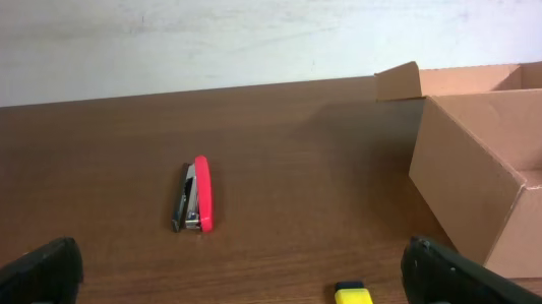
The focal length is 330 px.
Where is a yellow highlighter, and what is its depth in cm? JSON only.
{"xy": [356, 300], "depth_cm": 24.1}
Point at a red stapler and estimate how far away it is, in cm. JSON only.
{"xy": [194, 195], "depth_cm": 34.6}
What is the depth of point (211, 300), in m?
0.26
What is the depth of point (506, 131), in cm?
33.9
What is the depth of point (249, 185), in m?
0.38
